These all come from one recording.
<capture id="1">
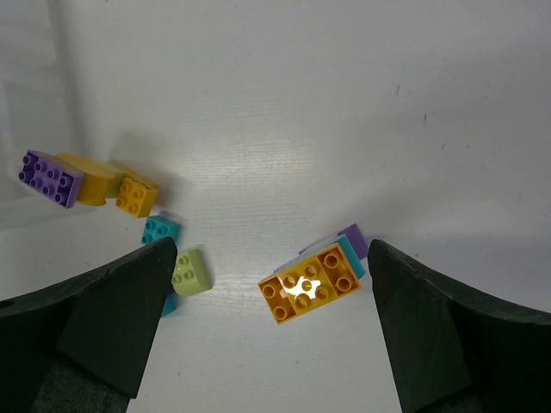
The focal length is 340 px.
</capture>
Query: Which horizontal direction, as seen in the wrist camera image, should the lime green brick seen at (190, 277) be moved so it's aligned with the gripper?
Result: right
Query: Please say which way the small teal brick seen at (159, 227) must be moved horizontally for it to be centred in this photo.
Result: right
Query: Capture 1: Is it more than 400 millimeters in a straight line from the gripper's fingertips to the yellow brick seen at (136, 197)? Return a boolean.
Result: false
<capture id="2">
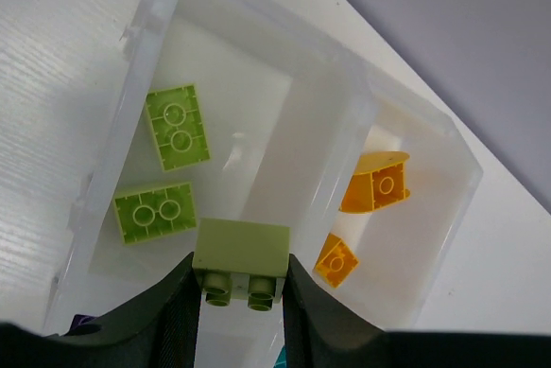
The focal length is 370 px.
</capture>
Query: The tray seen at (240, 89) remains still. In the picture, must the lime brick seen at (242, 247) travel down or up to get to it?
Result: up
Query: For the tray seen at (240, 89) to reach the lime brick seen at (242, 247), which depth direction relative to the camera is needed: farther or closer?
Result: closer
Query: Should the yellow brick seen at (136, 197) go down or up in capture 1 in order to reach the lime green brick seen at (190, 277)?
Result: down
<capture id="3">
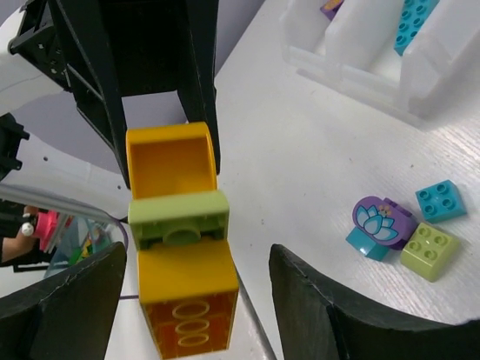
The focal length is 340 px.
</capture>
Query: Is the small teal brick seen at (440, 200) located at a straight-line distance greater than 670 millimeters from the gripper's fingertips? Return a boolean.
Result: false
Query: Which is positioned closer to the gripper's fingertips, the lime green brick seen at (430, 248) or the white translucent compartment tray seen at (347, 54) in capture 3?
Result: the lime green brick
